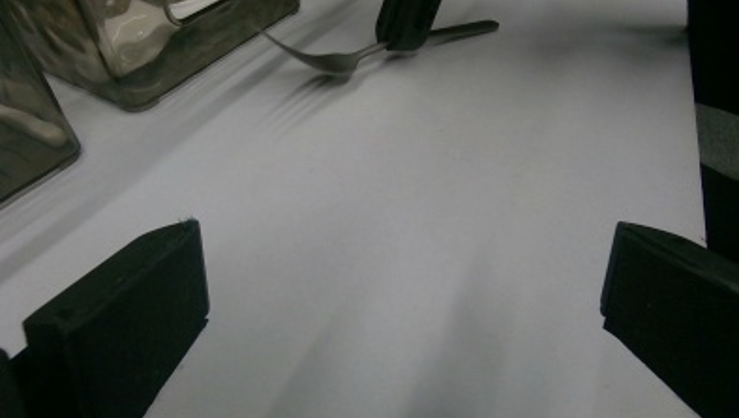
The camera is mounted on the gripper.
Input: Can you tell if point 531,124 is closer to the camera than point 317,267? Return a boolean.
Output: false
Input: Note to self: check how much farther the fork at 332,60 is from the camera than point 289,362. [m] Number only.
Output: 0.103
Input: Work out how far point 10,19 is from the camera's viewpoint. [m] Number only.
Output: 0.137
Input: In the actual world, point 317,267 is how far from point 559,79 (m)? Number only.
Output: 0.206
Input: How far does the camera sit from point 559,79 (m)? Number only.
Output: 0.261
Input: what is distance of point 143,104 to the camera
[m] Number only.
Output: 0.200
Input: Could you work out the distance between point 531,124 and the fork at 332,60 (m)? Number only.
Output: 0.119
